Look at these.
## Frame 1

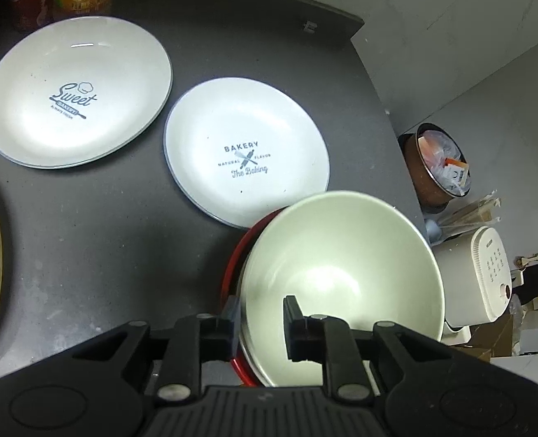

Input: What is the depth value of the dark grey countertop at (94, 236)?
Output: 23.8 centimeters
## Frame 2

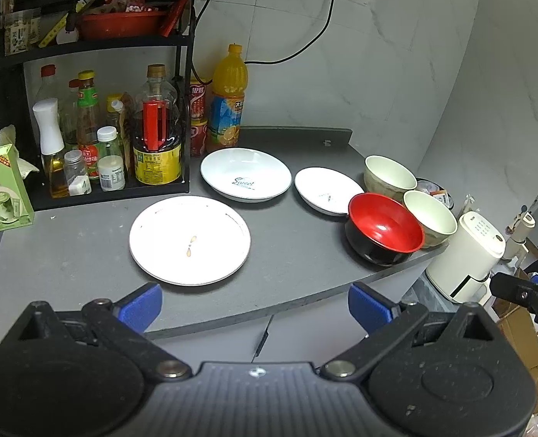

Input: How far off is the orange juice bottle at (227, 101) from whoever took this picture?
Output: 61.9 centimeters
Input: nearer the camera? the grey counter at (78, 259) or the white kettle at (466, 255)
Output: The grey counter
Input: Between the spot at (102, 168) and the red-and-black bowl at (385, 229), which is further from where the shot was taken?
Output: The red-and-black bowl at (385, 229)
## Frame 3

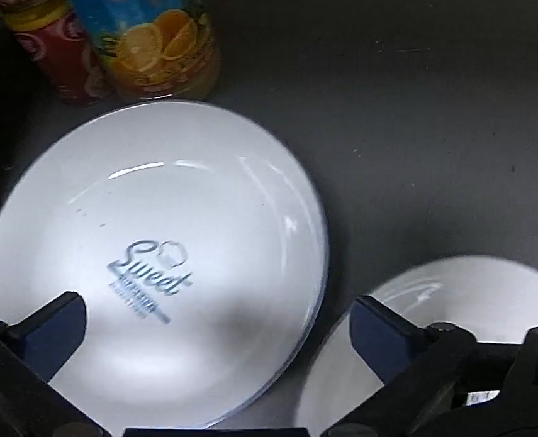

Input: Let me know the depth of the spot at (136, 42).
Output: 25.6 centimeters
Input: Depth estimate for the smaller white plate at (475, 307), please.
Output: 23.1 centimeters
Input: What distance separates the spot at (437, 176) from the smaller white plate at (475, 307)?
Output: 9.4 centimeters
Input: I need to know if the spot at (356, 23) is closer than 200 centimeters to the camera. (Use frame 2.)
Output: Yes
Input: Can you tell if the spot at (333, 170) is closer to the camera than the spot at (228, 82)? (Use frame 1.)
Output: No
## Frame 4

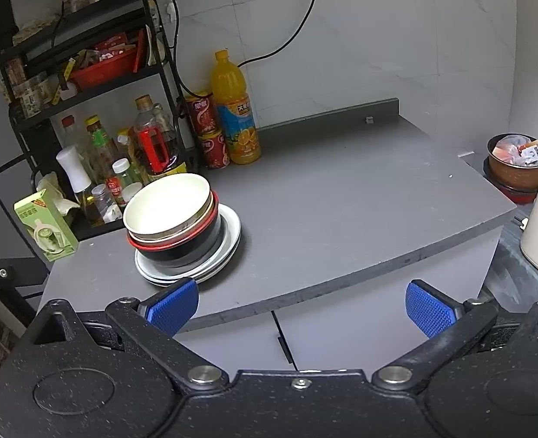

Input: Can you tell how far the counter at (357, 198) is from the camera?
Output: 62.1 centimeters
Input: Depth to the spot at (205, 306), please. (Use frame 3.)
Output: 26.4 centimeters
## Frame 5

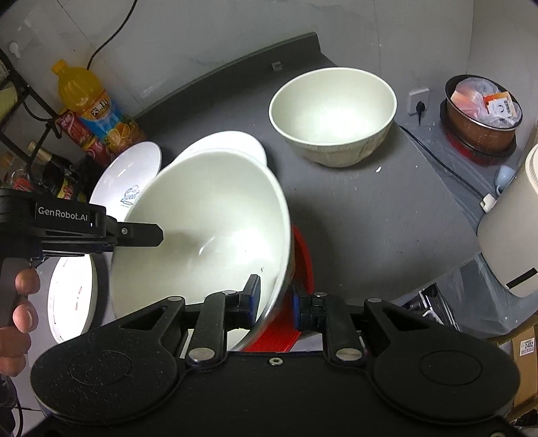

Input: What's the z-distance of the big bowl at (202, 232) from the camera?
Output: 19.7 centimeters
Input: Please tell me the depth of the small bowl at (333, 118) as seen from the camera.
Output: 32.7 centimeters
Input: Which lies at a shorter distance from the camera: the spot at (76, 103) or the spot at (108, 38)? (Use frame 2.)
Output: The spot at (108, 38)
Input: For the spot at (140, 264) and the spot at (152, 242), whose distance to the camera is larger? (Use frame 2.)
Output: The spot at (152, 242)
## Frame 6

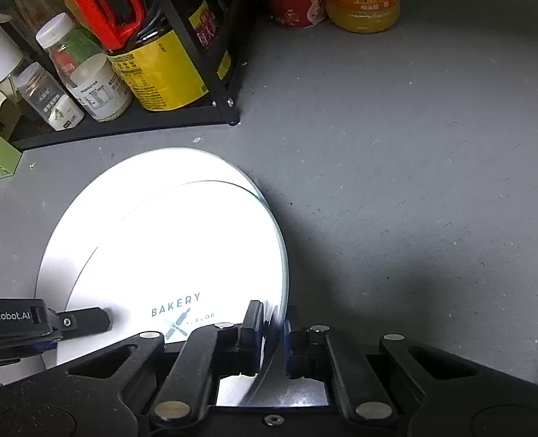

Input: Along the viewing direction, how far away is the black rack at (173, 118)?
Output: 30.8 centimeters
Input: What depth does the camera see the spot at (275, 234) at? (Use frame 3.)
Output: 25.8 centimeters
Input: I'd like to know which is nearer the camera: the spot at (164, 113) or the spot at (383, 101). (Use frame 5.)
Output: The spot at (383, 101)
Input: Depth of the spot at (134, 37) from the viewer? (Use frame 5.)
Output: 32.8 centimeters
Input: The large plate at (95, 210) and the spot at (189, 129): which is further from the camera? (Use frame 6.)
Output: The spot at (189, 129)
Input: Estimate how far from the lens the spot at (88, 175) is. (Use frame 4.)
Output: 71.3 centimeters
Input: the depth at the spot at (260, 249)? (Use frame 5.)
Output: 18.4 centimeters
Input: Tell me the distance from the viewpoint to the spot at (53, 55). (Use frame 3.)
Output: 29.2 centimeters
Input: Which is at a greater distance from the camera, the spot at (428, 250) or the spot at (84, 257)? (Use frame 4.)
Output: The spot at (84, 257)
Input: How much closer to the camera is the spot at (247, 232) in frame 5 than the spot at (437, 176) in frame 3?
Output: 9.9 centimeters
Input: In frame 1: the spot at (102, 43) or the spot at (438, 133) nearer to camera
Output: The spot at (102, 43)
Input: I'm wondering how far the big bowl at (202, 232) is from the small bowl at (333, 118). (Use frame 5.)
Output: 24.7 centimeters
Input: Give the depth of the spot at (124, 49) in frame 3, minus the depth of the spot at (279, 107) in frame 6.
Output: -4.1 centimeters
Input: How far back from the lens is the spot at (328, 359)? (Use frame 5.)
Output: 5.6 centimeters
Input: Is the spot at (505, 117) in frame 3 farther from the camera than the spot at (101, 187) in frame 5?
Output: No
